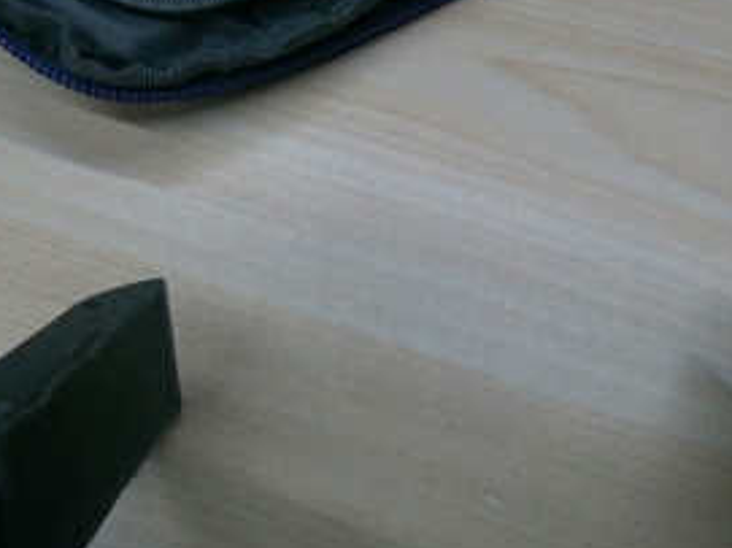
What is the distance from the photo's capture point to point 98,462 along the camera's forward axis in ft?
0.23

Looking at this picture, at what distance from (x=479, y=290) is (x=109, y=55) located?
8.8cm

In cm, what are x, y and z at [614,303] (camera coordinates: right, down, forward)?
(4.6, 0.5, 10.5)

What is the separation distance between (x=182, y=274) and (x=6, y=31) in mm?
62

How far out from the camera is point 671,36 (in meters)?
0.13

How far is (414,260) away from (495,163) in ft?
0.09

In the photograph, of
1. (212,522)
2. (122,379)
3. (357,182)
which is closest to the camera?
(122,379)

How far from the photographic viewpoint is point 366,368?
10.3 cm

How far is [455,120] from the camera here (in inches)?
4.93

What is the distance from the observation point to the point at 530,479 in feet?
0.31

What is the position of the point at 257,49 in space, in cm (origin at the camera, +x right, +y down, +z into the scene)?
(-2.2, -4.7, 12.4)

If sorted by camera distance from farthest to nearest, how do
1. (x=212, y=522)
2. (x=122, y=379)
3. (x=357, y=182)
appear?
1. (x=357, y=182)
2. (x=212, y=522)
3. (x=122, y=379)

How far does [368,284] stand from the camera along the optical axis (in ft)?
0.36

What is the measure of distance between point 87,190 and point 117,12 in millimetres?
37

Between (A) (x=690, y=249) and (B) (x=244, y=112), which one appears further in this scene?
(B) (x=244, y=112)

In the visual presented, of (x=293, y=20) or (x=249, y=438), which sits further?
(x=293, y=20)

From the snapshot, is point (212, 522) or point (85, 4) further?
point (85, 4)

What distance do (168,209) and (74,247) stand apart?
0.062 ft

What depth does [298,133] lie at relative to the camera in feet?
0.41

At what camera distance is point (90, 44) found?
12.1cm

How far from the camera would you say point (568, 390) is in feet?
0.33

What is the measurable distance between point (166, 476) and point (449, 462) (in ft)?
0.15

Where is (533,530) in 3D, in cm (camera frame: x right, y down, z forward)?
(2.6, 4.0, 9.0)
